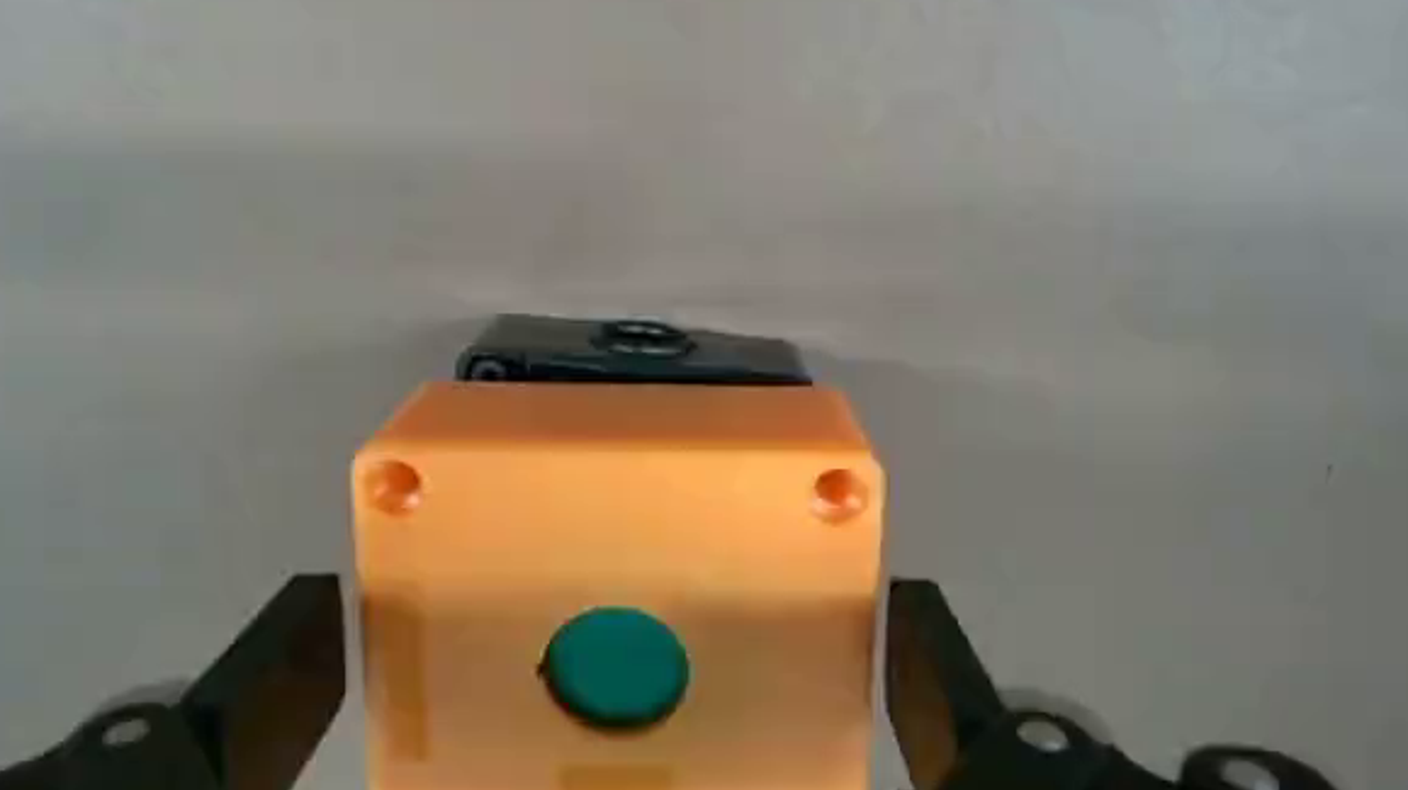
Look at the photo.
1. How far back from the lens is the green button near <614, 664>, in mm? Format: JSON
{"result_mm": 137}
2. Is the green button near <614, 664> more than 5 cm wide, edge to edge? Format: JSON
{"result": false}
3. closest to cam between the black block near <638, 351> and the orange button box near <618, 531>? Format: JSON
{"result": "orange button box"}
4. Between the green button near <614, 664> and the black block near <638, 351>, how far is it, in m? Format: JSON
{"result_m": 0.067}
